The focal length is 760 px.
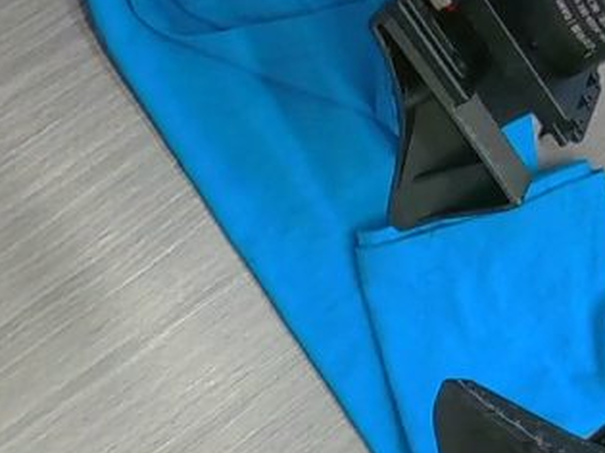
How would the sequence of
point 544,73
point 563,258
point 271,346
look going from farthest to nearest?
point 563,258, point 271,346, point 544,73

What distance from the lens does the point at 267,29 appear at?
0.423 metres

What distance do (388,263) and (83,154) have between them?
0.594 ft

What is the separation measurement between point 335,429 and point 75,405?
0.502 feet

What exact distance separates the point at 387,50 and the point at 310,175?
130 mm

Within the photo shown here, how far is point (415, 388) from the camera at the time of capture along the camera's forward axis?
0.449 meters

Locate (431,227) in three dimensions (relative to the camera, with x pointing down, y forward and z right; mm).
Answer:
(1, 442, 73)

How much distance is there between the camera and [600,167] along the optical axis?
51.1 cm

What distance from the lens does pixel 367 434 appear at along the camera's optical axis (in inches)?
17.50

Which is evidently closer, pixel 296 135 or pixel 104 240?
pixel 104 240

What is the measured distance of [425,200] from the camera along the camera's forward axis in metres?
0.369

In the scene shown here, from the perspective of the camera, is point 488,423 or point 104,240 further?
point 104,240

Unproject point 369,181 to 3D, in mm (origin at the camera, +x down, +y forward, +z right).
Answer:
(-25, 449, 38)

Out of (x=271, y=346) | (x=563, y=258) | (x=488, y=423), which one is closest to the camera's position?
(x=488, y=423)

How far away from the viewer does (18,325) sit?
1.259 feet

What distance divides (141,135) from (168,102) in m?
0.023

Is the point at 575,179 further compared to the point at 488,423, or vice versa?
the point at 575,179

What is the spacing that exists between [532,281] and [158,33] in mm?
260

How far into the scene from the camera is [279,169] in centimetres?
43.0

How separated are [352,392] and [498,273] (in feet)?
0.364

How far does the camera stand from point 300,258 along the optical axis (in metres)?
0.432

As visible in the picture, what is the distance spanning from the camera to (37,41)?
0.391m

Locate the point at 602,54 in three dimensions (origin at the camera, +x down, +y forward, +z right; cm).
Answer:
(-6.7, 31.5, 11.7)
